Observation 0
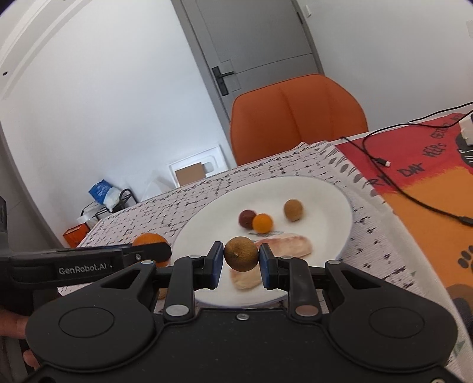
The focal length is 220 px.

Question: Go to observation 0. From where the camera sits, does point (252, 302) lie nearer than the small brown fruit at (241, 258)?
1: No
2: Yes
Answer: 1: No

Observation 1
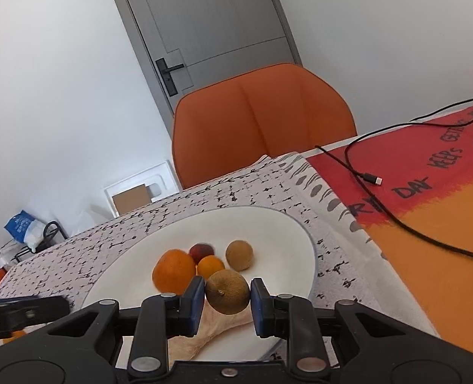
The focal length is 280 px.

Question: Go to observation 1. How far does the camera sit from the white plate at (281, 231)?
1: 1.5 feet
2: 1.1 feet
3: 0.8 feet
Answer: 3: 0.8 feet

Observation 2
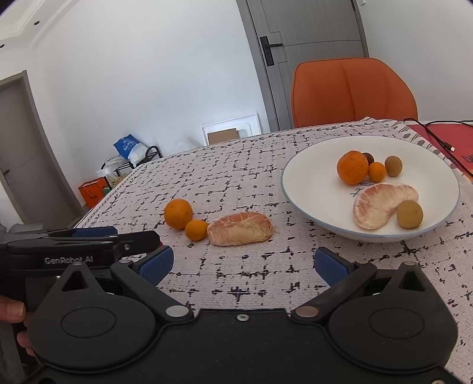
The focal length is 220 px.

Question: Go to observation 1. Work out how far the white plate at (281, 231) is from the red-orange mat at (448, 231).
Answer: 0.5 feet

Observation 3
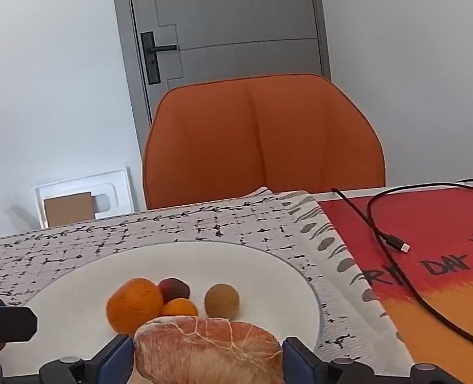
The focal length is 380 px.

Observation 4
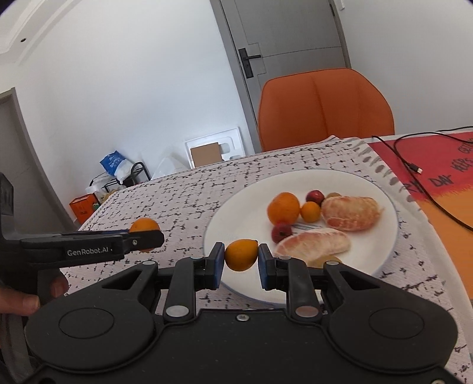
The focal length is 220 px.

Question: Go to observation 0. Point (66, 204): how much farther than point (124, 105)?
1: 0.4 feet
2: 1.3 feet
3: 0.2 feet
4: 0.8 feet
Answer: 2: 1.3 feet

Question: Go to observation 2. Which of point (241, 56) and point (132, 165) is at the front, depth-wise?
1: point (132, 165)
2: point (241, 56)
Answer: 2: point (241, 56)

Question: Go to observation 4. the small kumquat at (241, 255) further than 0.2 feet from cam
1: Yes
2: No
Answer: 1: Yes

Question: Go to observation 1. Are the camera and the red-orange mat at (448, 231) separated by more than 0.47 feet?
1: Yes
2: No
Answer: 1: Yes

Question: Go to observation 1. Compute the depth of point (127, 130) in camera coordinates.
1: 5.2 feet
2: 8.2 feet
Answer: 1: 5.2 feet

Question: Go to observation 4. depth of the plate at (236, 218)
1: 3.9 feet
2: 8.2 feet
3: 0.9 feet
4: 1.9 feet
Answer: 3: 0.9 feet

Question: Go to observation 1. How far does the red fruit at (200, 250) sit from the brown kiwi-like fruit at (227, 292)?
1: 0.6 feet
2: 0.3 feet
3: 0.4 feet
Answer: 3: 0.4 feet

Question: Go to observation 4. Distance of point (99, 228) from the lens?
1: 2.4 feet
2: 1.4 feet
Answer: 2: 1.4 feet

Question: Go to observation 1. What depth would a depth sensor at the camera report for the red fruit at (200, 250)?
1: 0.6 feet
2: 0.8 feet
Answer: 2: 0.8 feet

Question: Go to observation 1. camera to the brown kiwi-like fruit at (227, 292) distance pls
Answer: 0.4 feet

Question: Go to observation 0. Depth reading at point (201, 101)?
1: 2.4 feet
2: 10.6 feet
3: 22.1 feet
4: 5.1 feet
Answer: 4: 5.1 feet

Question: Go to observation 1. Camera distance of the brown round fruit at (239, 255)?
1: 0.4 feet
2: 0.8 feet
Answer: 2: 0.8 feet

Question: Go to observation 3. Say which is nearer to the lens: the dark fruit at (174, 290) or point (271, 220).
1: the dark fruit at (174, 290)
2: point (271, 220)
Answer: 1: the dark fruit at (174, 290)

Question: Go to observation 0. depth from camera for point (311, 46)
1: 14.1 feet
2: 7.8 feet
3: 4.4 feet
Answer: 3: 4.4 feet

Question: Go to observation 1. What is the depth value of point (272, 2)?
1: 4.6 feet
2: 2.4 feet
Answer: 1: 4.6 feet

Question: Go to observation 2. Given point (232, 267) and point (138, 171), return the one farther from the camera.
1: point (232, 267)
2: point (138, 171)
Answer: 2: point (138, 171)

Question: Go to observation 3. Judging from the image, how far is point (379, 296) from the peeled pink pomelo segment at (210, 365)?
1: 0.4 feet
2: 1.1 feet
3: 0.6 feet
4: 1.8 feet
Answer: 3: 0.6 feet

